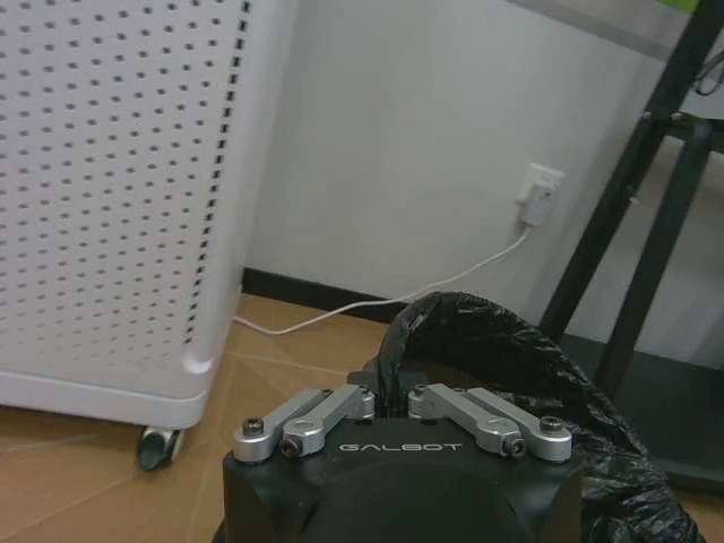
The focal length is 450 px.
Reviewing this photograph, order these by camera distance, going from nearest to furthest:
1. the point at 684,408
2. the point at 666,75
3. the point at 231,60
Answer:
1. the point at 231,60
2. the point at 666,75
3. the point at 684,408

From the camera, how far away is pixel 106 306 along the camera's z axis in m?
0.44

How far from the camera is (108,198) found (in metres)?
0.40

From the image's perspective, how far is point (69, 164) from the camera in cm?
39.0

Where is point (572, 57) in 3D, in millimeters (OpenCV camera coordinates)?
(411, -437, 866)

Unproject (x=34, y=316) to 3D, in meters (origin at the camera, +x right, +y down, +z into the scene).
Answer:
(-0.326, 0.036, 0.439)

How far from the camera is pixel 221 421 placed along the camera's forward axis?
0.63 meters

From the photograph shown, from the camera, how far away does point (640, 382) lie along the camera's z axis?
0.95m

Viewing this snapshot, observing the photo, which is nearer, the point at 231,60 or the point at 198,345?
the point at 231,60

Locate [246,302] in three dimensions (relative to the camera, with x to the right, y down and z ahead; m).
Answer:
(-0.249, 0.049, 0.947)

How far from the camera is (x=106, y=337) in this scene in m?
0.46

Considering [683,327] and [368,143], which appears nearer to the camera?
[368,143]

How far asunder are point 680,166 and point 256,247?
78.7 centimetres

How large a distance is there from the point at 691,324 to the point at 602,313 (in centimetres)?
26.6

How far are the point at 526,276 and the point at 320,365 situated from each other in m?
0.54

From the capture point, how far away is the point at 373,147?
2.941 ft

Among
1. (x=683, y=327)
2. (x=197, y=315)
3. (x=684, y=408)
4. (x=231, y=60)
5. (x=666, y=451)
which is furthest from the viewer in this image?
(x=683, y=327)

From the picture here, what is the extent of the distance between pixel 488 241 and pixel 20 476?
886 millimetres

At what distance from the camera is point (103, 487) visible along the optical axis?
486mm

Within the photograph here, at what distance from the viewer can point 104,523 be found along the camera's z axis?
0.45m

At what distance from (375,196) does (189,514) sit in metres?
0.66

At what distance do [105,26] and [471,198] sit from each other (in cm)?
75.1

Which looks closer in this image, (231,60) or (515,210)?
(231,60)
